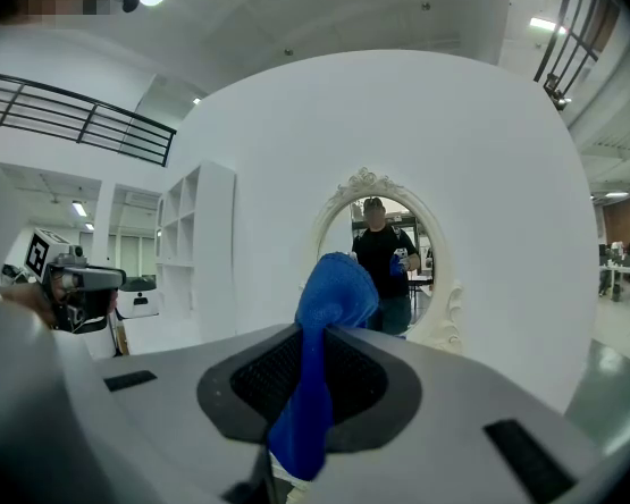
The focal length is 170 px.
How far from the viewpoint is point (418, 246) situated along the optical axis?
57.2 cm

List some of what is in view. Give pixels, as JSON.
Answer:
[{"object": "blue cloth", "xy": [318, 363]}]

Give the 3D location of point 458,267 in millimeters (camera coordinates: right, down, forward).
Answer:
(465, 55, 466)

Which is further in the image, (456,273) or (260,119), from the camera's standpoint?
(260,119)

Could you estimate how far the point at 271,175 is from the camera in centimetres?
89.2

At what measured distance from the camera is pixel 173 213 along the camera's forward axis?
1.184 m

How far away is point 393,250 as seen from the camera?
62.9cm

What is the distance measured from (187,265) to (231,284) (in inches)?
11.46

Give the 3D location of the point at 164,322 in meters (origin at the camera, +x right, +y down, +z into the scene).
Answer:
(-1.301, 0.635, 1.143)

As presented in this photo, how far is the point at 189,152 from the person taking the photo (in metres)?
1.594

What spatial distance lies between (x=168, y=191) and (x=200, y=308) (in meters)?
1.076

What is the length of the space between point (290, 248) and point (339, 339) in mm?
747

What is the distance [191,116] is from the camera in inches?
72.09

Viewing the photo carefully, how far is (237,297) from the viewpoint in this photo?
3.320 feet

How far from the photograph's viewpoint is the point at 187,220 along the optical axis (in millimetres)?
979

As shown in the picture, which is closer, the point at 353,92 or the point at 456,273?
the point at 456,273

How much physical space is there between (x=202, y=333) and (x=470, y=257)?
4.209ft

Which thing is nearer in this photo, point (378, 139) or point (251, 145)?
point (378, 139)
